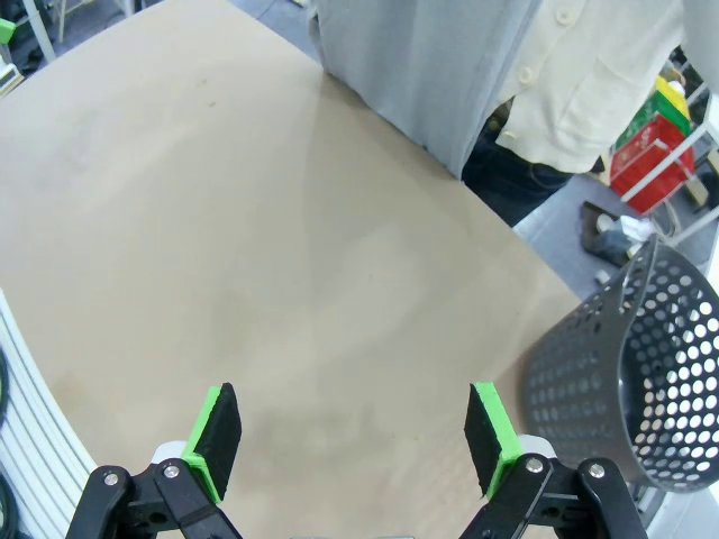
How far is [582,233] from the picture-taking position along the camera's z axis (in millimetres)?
1681

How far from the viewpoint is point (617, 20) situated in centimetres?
30.3

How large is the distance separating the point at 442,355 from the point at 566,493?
382mm

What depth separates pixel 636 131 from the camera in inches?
67.28

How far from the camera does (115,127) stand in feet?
1.647

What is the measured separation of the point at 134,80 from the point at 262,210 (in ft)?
1.149

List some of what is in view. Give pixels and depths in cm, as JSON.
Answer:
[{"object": "basket", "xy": [630, 370], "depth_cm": 46.6}, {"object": "pants", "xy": [438, 67], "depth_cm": 41.7}]

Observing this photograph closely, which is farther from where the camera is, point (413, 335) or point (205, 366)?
point (413, 335)

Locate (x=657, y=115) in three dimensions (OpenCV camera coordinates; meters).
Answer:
(1.454, -0.813, 1.480)

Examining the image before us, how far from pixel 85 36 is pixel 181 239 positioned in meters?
2.267

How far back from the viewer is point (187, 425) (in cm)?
38.7

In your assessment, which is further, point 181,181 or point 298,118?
point 298,118

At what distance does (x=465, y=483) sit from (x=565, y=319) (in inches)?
8.46

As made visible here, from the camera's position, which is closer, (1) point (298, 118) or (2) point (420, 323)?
(2) point (420, 323)

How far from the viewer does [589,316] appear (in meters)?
0.341

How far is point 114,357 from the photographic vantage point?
1.299 feet

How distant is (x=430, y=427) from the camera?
42.8cm

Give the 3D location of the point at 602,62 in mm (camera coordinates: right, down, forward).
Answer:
(274, -247, 352)
